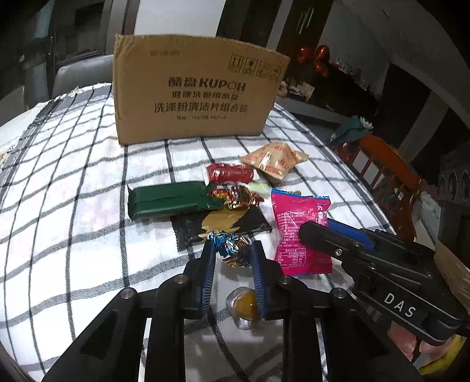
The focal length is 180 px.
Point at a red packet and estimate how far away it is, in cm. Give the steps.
Position in the image: (228, 173)
Edge pixels: (207, 173), (253, 174)
Size in the image = sqrt((253 - 207)^2 + (174 - 173)^2) = 46 px
Actual size: about 5.2 cm
Distance = focal length * actual size / size in the image = 180 * 5.2 / 46 = 20.3 cm
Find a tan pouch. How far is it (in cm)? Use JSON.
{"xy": [273, 160], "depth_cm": 21.4}
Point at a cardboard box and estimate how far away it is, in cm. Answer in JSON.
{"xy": [193, 90], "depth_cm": 18.9}
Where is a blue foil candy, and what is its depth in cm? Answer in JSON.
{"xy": [232, 249], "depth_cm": 11.4}
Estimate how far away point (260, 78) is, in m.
0.21
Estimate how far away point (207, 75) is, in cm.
17.8
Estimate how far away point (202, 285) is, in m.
0.08
